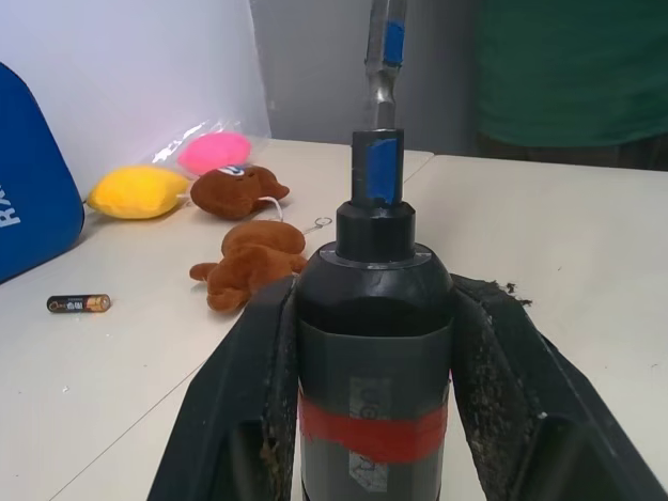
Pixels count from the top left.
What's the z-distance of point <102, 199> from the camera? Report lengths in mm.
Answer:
510 millimeters
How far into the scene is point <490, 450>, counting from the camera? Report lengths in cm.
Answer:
7.1 centimeters
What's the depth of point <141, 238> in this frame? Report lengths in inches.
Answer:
18.7 inches
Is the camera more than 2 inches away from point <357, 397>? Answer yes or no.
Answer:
yes
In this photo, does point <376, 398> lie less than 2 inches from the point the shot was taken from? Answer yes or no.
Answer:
no
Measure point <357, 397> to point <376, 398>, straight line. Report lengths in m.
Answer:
0.004 meters
